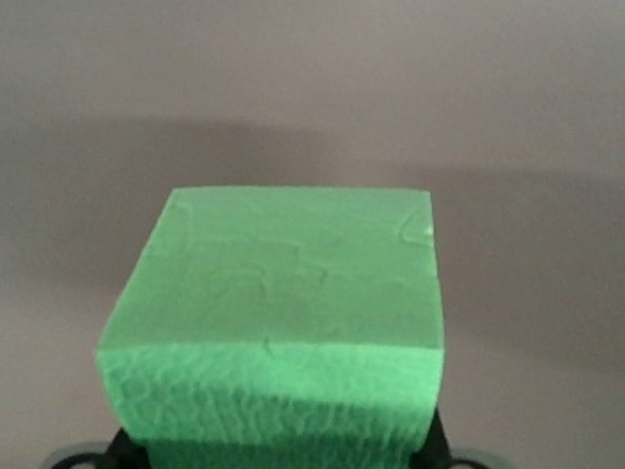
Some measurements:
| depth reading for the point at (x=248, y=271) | 13.7 centimetres |
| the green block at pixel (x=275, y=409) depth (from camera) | 12.6 centimetres |
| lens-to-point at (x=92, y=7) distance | 22.8 centimetres |
